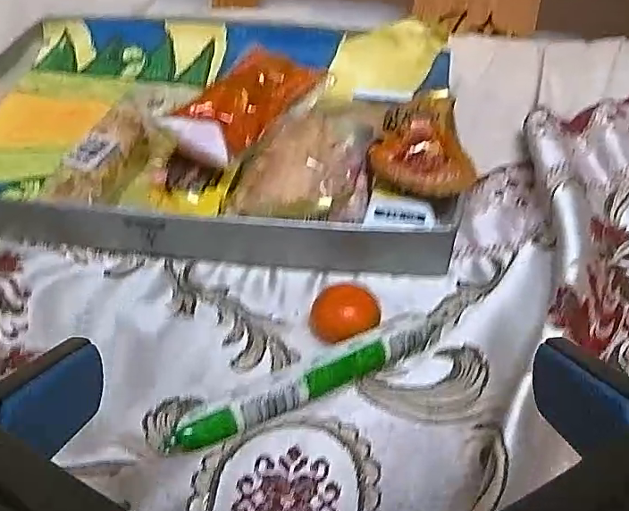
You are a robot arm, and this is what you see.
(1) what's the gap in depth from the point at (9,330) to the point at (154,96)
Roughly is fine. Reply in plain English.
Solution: Along the optical axis, the point at (154,96) is offset behind the point at (9,330) by 0.14m.
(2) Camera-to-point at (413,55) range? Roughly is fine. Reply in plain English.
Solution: The point at (413,55) is at a depth of 0.51m.
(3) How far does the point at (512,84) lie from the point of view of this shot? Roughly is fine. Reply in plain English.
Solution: The point at (512,84) sits 0.48m from the camera.
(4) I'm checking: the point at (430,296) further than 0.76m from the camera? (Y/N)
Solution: N
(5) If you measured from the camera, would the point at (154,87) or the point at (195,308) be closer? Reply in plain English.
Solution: Between the point at (154,87) and the point at (195,308), the lens is nearest to the point at (195,308).
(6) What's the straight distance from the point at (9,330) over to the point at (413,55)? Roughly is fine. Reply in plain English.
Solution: The distance of the point at (9,330) from the point at (413,55) is about 0.36m.
